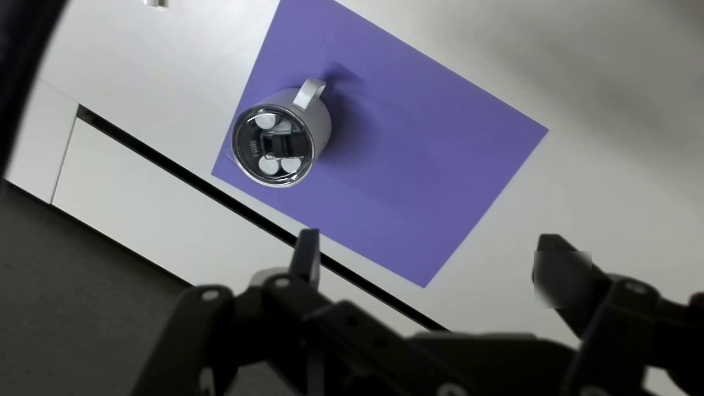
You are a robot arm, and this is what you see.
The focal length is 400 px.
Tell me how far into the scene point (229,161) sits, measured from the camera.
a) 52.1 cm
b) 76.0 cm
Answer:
a) 52.1 cm
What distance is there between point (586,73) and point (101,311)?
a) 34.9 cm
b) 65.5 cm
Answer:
b) 65.5 cm
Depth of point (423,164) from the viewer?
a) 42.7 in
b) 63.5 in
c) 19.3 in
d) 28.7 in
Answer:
c) 19.3 in
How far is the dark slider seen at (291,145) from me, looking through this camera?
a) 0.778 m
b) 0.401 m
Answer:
b) 0.401 m
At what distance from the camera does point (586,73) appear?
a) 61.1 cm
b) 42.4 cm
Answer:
b) 42.4 cm
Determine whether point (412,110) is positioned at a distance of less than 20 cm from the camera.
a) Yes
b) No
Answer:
b) No
